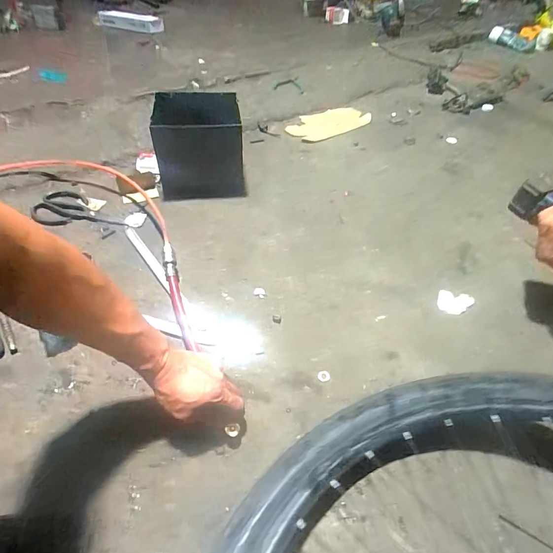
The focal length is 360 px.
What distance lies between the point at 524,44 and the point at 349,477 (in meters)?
1.94

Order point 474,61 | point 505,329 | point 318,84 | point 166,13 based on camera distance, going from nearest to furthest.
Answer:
point 505,329
point 318,84
point 474,61
point 166,13

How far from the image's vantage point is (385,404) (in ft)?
1.50

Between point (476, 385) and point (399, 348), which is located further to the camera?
point (399, 348)

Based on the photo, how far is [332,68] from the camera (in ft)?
4.11

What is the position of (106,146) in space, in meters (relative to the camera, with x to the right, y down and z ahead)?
(-0.442, -0.337, 0.936)

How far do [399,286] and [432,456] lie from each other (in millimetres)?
286

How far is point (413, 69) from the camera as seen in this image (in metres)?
1.33

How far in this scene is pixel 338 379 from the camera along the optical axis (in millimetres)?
532

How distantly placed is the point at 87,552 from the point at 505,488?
1.616ft

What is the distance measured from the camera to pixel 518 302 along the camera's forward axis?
0.64 m

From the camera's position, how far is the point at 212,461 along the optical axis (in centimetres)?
45.2

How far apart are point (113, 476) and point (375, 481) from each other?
12.58 inches

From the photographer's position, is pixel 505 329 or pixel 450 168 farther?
pixel 450 168

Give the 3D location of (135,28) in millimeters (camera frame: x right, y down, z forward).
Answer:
(-629, -1109, 1611)

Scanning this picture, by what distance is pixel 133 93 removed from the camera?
1.10m

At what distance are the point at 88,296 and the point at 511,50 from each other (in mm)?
1942

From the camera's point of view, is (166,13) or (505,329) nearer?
(505,329)

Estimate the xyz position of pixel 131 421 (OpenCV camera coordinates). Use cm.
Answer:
(-19.4, 19.3, 48.2)

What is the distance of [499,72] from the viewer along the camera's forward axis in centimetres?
134.1

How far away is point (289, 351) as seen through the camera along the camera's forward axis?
0.56 meters

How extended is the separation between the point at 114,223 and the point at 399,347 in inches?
23.58

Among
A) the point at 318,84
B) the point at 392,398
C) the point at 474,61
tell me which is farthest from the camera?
the point at 474,61
